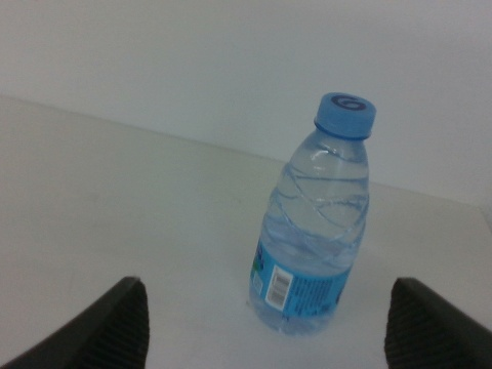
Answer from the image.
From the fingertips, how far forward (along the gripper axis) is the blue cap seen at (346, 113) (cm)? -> I'd say 13.7 cm.
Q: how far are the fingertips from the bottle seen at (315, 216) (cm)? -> It's 15.2 cm.
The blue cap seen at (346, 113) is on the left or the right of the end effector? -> The blue cap seen at (346, 113)? right.
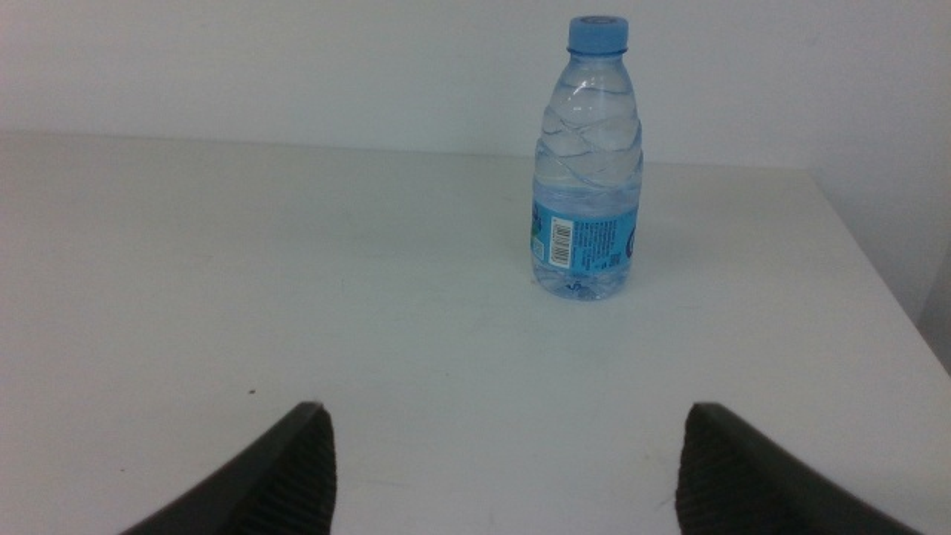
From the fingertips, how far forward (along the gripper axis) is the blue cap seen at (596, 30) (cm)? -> I'd say 26.8 cm.
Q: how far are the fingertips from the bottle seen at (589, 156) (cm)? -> It's 27.9 cm.
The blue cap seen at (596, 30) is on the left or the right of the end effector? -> The blue cap seen at (596, 30)? right.
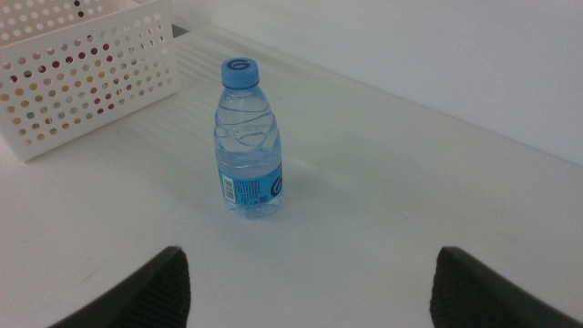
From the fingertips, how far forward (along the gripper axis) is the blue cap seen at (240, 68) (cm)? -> I'd say 25.3 cm.
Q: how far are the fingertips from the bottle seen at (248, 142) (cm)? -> It's 26.4 cm.
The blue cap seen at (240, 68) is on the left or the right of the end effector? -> The blue cap seen at (240, 68)? left.
